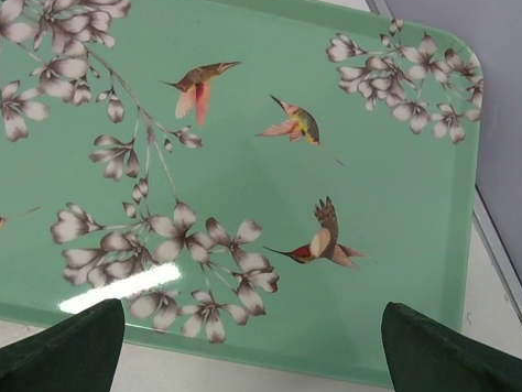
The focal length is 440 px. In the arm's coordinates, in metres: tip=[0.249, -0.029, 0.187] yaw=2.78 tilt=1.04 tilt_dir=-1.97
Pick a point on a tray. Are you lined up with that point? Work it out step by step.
Tray: at (183, 134)
Where the gripper would land, going straight down: (237, 320)
Error right in the image ≈ -0.046 m
Error up in the image ≈ 0.148 m
Image right, in the arm's axes = (cos(yaw), sin(yaw)) = (cos(2.78), sin(2.78)) = (-0.935, 0.354)
Image up, in the arm's axes = (-sin(yaw), cos(yaw)) = (-0.354, -0.935)
Move = error right · image right + error up · image up = -0.046 · (-0.935, 0.354) + 0.148 · (-0.354, -0.935) = (-0.009, -0.155) m
New position = tip + move = (0.249, -0.029) + (-0.009, -0.155) = (0.240, -0.184) m
Distance to move = √((-0.009)² + (-0.155)²) = 0.155 m
Lined up (within 0.02 m)? 0.155 ≥ 0.02, so no
